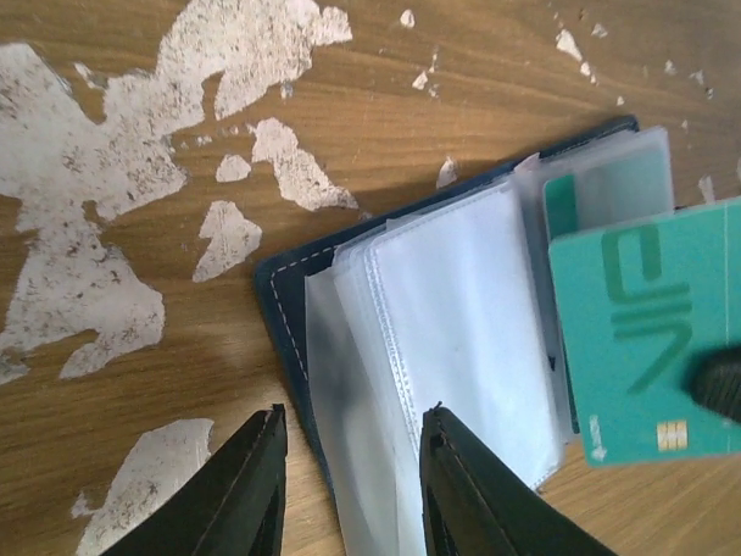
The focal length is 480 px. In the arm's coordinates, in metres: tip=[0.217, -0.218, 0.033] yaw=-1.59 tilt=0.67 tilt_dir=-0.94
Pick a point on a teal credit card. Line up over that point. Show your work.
Teal credit card: at (647, 288)
Going straight down, the gripper lands at: (301, 406)
Gap right in the picture ≈ 0.086 m
Gap up in the picture ≈ 0.026 m
Picture right, in the arm's axes = (cos(yaw), sin(yaw)) = (cos(-1.59), sin(-1.59)) = (-0.019, -1.000)
Picture up, in the arm's axes = (-sin(yaw), cos(yaw)) = (1.000, -0.019)
Move = gap right × picture right + gap up × picture up = 0.086 × (-0.019, -1.000) + 0.026 × (1.000, -0.019) = (0.024, -0.086) m
Goal = tip + move = (0.217, -0.218) + (0.024, -0.086) = (0.241, -0.304) m
Length of the move = √(0.024² + (-0.086)²) = 0.089 m
Lined up to begin with (within 0.02 m)? 0.089 ≥ 0.02, so no
